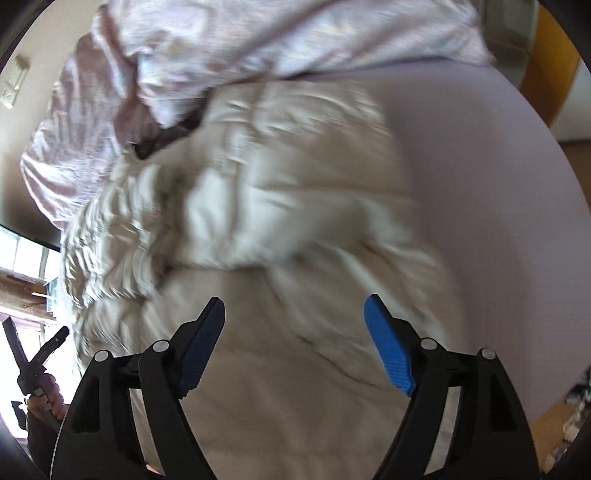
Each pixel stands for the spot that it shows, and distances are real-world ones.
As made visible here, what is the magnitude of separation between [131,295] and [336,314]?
0.711 ft

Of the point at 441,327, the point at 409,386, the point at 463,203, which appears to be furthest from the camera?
the point at 463,203

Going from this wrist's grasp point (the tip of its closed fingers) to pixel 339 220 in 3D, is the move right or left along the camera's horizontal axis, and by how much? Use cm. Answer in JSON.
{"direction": "right", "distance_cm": 2.7}

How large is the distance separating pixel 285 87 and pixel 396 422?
35.7 cm

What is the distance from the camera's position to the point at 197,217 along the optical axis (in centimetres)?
19.8

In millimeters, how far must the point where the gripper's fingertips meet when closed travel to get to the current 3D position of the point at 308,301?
22

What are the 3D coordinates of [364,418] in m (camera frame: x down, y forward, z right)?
(0.125, 0.117, 0.049)

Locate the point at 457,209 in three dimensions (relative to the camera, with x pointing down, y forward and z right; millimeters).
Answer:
(-27, 164, 146)

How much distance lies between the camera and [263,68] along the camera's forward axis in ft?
0.857

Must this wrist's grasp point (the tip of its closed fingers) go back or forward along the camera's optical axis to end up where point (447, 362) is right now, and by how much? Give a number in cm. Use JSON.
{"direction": "back", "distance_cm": 7.2}

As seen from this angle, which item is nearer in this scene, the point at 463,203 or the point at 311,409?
the point at 311,409

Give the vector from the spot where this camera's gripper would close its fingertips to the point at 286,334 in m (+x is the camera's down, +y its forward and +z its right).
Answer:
(0.028, 0.016, -0.006)

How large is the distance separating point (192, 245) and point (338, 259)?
0.134m

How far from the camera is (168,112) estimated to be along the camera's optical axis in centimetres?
28.4

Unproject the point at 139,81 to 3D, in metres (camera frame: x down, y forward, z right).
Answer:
(-0.265, 0.241, -0.258)

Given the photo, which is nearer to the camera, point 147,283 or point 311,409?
point 311,409

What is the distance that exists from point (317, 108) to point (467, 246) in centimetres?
17.0

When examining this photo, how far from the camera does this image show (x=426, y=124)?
19.6cm

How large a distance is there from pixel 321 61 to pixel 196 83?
0.185 meters

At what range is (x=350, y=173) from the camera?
5.49 inches

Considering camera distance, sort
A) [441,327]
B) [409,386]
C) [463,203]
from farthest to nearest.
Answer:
[463,203] > [441,327] > [409,386]

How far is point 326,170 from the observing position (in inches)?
5.58

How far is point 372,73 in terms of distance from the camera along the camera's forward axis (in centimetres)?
23.5

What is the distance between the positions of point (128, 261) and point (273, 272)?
16.7cm

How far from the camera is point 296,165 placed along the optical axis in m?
0.147

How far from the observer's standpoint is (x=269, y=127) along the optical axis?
17.2cm

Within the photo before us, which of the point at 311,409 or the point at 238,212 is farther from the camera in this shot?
the point at 238,212
